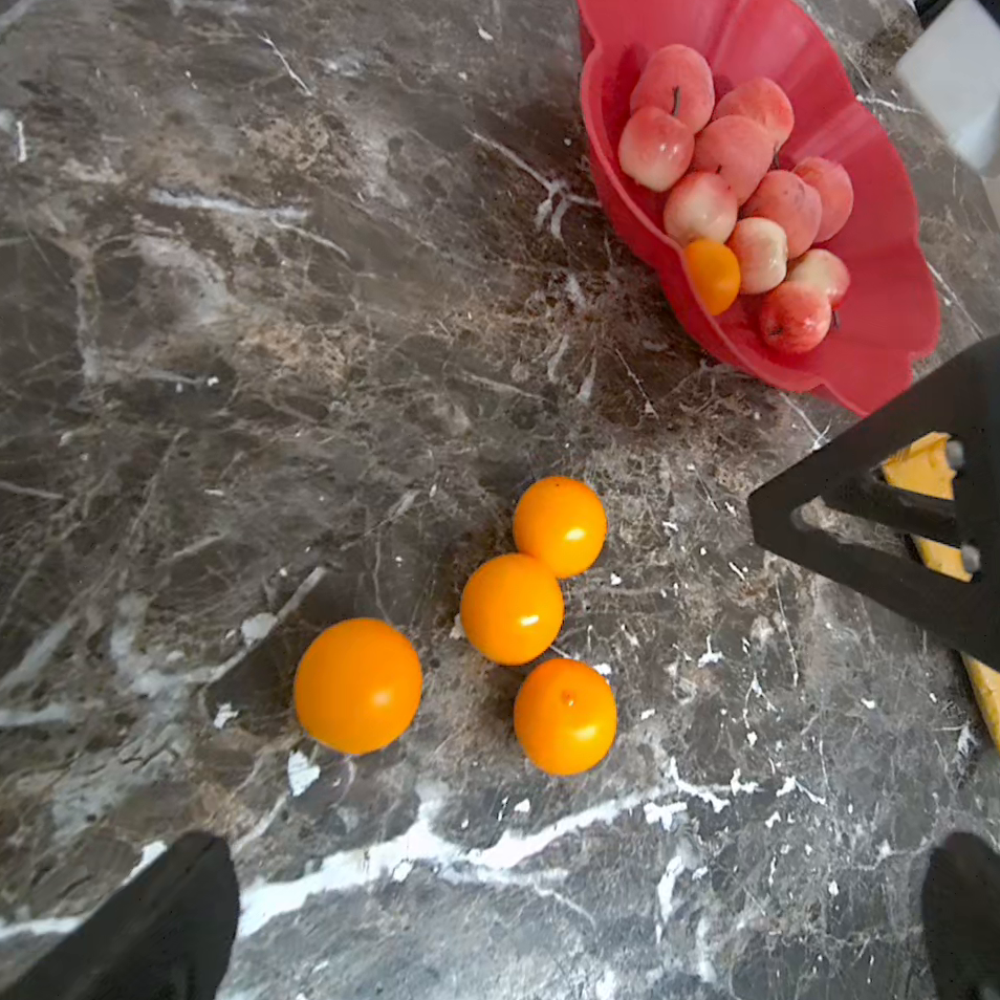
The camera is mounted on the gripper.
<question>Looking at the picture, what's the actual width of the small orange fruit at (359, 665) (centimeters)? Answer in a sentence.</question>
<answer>From the image, the width of the small orange fruit at (359, 665) is estimated at 3.2 cm.</answer>
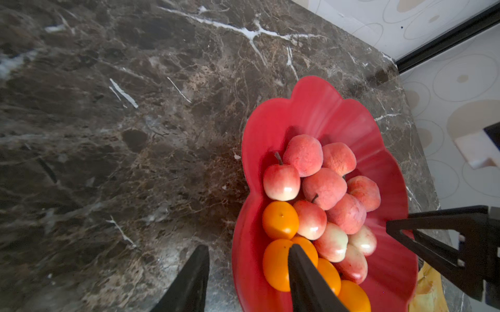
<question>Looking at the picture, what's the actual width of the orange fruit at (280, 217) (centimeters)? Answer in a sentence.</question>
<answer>From the image, the width of the orange fruit at (280, 217) is estimated at 3.1 cm.</answer>
